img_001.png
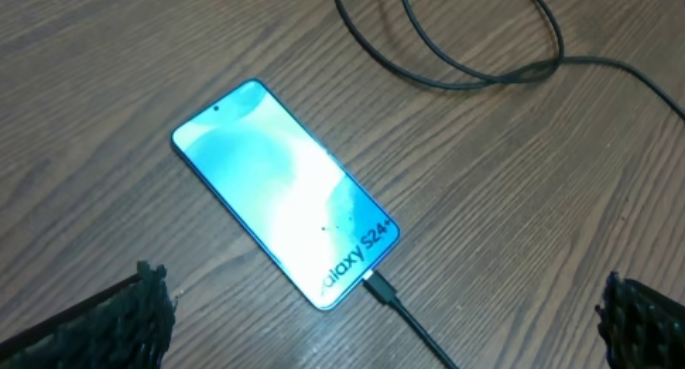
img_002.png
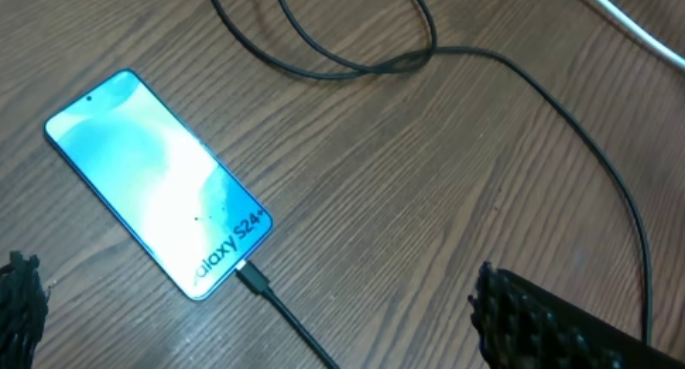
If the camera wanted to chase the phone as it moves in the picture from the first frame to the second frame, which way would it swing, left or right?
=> left
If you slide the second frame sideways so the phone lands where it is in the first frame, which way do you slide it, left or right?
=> right
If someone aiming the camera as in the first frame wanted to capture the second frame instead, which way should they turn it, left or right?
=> right
